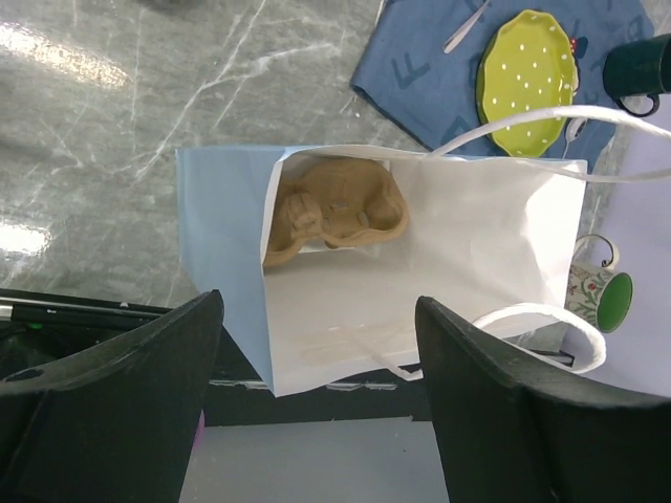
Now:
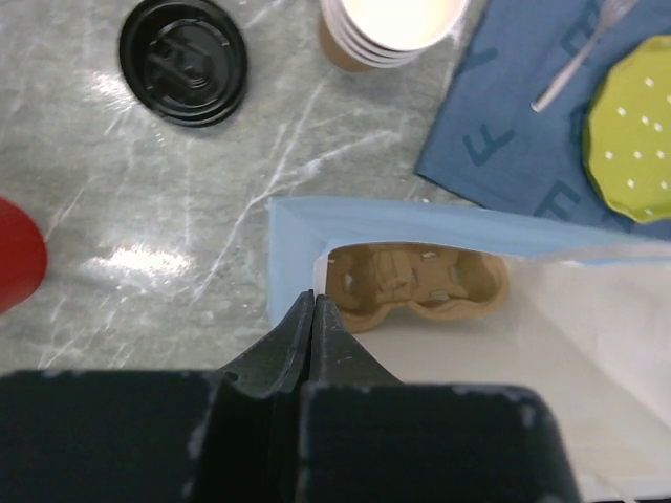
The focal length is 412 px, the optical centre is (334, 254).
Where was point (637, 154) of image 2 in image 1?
[513, 104]
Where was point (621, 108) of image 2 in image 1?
[503, 63]
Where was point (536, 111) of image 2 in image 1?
[445, 53]
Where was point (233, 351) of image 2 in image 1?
[173, 241]
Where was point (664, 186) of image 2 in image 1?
[528, 134]
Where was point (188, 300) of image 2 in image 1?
[129, 180]
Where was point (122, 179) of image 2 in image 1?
[64, 34]
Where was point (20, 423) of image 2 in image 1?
on the gripper
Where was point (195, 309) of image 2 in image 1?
[136, 191]
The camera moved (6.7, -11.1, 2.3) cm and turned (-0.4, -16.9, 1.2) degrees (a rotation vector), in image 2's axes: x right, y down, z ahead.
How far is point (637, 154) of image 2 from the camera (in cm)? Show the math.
Same point in image 1: (513, 104)
Lens distortion: small
Corrected for the turn = (513, 104) rotated by (0.4, 16.9, -1.2) degrees = (681, 64)
Shift in y = 64 - 154 = -90 px
Pixels from centre = 64 - 254 = -190 px
Depth = (focal length * move down - pixels from centre * move ahead) / shift = (412 * (-11.1) - (-190) * 2.3) / (-90) = (-4573.2 - (-437)) / (-90) = -4136.2 / (-90) = 46.0 cm
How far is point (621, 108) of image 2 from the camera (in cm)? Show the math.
Same point in image 1: (503, 63)
Lens distortion: small
Corrected for the turn = (503, 63) rotated by (0.4, 16.9, -1.2) degrees = (666, 17)
Shift in y = 17 - 108 = -91 px
Pixels from centre = 17 - 254 = -237 px
Depth = (focal length * move down - pixels from centre * move ahead) / shift = (412 * (-11.1) - (-237) * 2.3) / (-91) = (-4573.2 - (-545.1)) / (-91) = -4028.1 / (-91) = 44.3 cm
